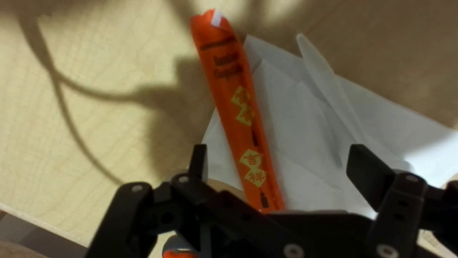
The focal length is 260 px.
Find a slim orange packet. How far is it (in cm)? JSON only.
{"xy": [220, 48], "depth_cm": 14.2}
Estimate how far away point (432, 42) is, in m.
0.141
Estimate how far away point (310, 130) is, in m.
0.170
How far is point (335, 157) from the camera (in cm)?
18.0
